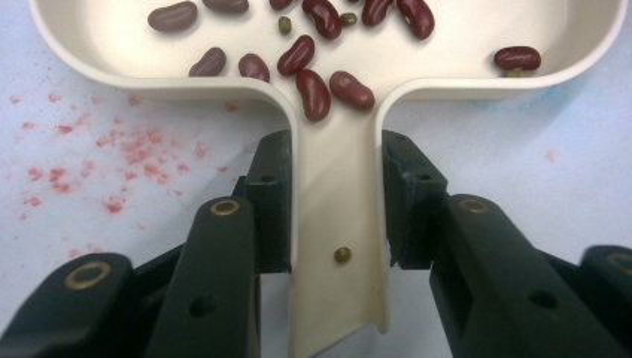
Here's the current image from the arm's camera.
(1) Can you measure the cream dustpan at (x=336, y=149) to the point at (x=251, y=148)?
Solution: 30 mm
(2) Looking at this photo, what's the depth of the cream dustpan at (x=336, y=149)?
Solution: 96 mm
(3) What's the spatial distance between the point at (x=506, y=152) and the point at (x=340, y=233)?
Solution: 66 mm
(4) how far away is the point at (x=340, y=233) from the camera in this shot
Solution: 96 mm
